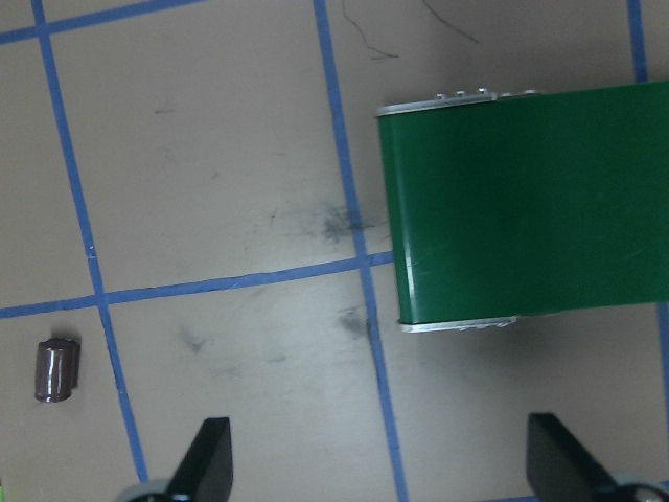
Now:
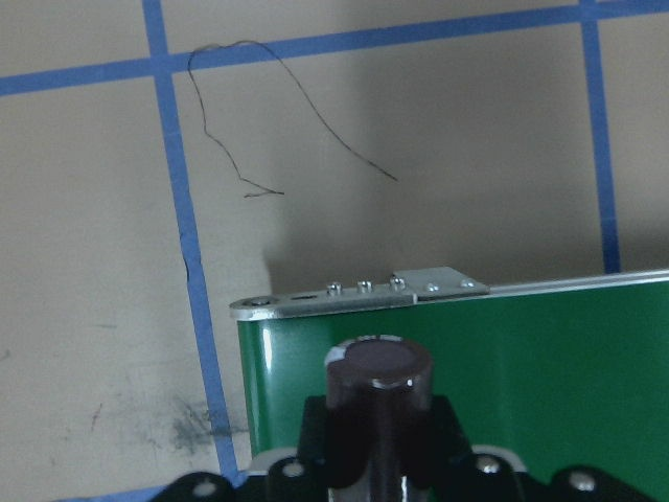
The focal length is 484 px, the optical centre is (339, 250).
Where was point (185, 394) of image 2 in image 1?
[332, 201]
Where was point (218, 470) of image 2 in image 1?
[355, 253]
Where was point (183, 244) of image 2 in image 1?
[330, 95]
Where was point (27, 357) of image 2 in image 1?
[229, 176]
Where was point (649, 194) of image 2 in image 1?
out of view
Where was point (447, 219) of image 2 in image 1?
[516, 68]
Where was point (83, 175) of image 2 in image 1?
[264, 50]
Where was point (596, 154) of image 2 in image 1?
[629, 14]
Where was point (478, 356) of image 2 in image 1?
[536, 135]
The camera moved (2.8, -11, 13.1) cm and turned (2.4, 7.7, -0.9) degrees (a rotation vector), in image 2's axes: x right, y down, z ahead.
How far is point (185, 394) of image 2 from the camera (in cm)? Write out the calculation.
Same point in image 1: (332, 201)
Lens distortion: small
Without the rotation = (332, 201) rotated by (-2.4, -7.7, 0.9) degrees = (267, 220)
Parallax in y = 220 - 394 = -174 px
Pixels from centre = 220 - 250 = -30 px
Depth = (focal length * move down - pixels from centre * move ahead) / parallax = (484 * (-11) - (-30) * 13.1) / (-174) = (-5324 - (-393)) / (-174) = -4931 / (-174) = 28.3 cm
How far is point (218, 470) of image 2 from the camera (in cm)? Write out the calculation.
Same point in image 1: (355, 253)
Lens distortion: small
Without the rotation = (355, 253) rotated by (-2.4, -7.7, 0.9) degrees = (290, 273)
Parallax in y = 273 - 470 = -197 px
Pixels from centre = 273 - 250 = 23 px
Depth = (focal length * move down - pixels from centre * move ahead) / parallax = (484 * (-11) - 23 * 13.1) / (-197) = (-5324 - 301.3) / (-197) = -5625.3 / (-197) = 28.6 cm
